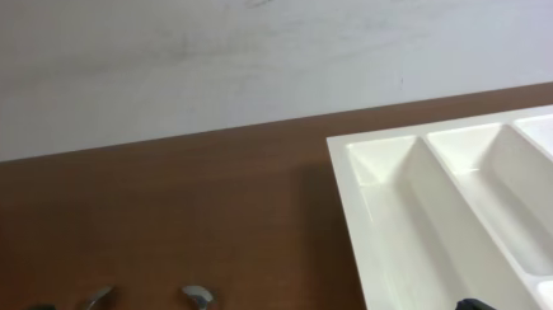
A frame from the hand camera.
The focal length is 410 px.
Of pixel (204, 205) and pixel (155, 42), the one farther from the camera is pixel (155, 42).
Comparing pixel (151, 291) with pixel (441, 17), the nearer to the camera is pixel (151, 291).
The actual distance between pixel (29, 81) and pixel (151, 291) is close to 42.9 cm.
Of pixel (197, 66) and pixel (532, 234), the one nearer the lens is pixel (532, 234).
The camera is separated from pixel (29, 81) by 59.7 cm.
